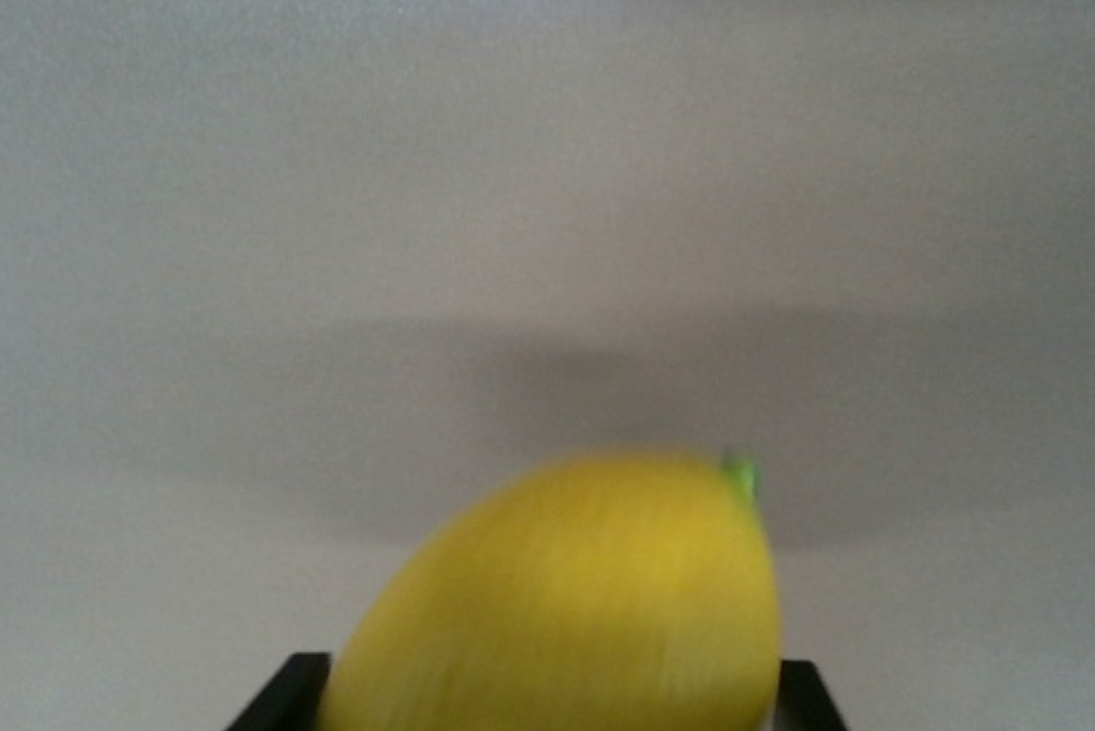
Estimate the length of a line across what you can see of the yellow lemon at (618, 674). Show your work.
True size ≈ 7.2 cm
Edge pixels: (333, 674), (776, 674)
Size in pixels = 776 - 333 = 443 px
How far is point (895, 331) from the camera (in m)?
0.182
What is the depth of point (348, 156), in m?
0.174
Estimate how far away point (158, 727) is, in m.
0.284
